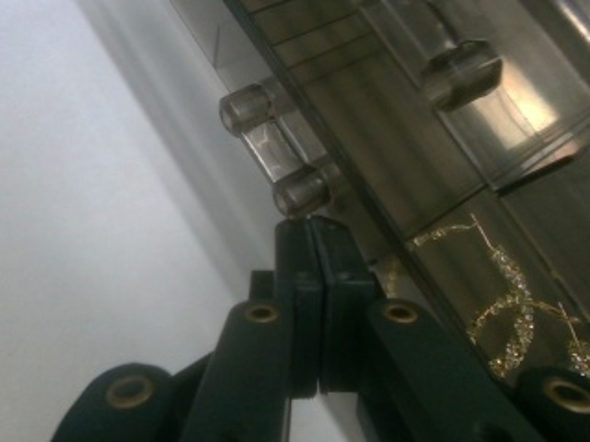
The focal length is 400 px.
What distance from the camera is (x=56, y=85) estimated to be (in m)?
0.144

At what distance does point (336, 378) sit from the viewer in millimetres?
76

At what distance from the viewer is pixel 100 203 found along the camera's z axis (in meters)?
0.136

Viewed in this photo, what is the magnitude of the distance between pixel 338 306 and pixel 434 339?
17 millimetres

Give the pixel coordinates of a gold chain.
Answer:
(507,299)

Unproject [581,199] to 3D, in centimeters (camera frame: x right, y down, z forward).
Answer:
(5.2, -0.4, 7.5)

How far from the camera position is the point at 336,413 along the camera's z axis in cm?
13.3

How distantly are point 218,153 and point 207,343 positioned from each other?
7.0 centimetres

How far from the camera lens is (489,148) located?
0.084 metres

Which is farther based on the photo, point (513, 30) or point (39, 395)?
point (39, 395)

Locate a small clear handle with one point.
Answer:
[279, 146]

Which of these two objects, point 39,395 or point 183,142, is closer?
point 39,395

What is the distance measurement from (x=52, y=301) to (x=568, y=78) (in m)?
0.143

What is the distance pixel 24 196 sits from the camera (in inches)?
5.11

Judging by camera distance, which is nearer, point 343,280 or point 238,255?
point 343,280

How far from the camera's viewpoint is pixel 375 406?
68 millimetres

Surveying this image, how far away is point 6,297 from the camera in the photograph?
12.0 cm

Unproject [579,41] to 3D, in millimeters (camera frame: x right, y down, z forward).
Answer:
(44, -28, 64)
